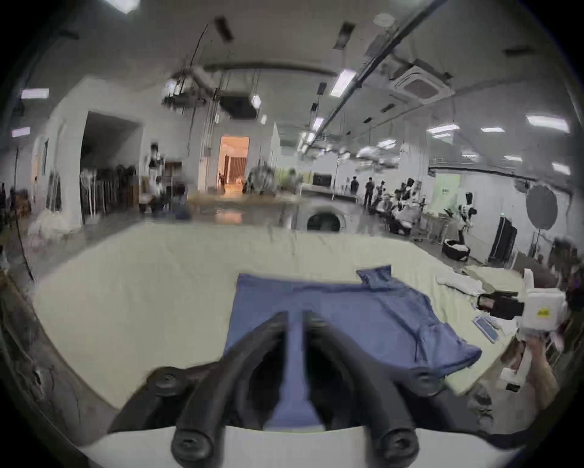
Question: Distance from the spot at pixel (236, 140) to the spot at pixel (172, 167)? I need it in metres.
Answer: 2.65 m

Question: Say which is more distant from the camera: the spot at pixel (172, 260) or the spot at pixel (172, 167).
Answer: The spot at pixel (172, 167)

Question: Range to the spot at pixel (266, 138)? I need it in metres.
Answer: 5.80 m

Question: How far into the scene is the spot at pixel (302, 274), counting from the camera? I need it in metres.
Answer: 0.63 m

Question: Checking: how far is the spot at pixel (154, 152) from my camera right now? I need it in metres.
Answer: 2.60 m

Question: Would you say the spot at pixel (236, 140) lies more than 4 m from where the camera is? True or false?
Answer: True

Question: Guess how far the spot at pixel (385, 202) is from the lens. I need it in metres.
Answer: 6.38 m

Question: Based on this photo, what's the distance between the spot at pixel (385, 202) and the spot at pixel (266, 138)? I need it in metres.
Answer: 5.28 m

